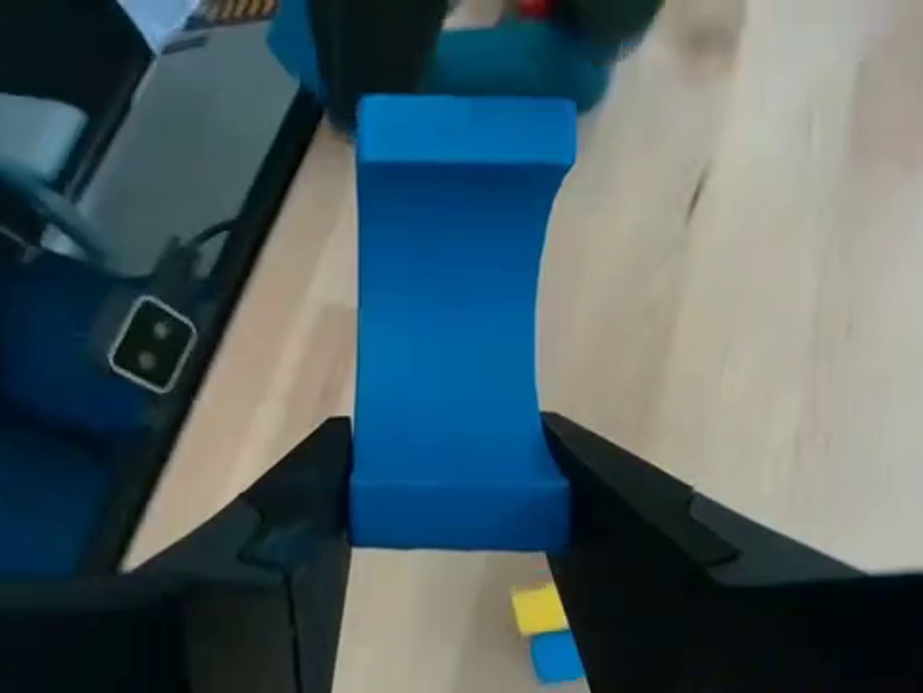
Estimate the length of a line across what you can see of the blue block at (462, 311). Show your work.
Actual span ≈ 6.4 cm
Opposite edges: (459, 549), (466, 96)
Span in the image = √((466 - 459)² + (549 - 96)²) = 453 px
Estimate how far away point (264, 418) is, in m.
0.328
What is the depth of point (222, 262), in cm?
38.3
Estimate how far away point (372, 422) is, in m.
0.094
